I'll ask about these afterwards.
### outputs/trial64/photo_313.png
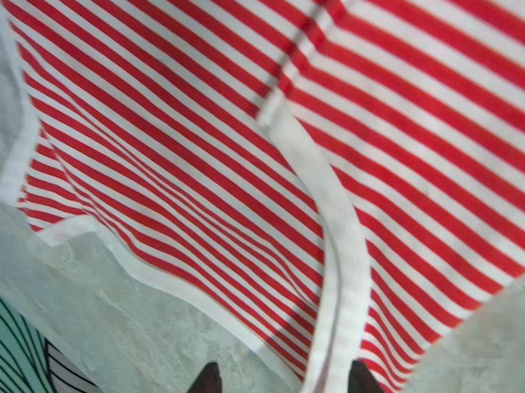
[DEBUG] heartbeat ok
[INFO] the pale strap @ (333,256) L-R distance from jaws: Right 2.4 cm.
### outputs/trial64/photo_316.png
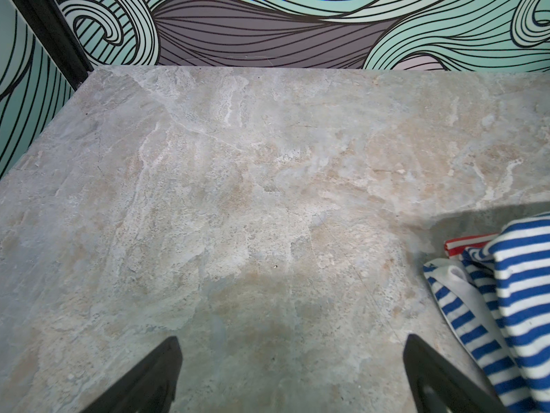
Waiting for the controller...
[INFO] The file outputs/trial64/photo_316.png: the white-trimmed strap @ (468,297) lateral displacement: Right 11.7 cm.
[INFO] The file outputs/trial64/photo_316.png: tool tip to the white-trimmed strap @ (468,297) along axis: 5.0 cm.
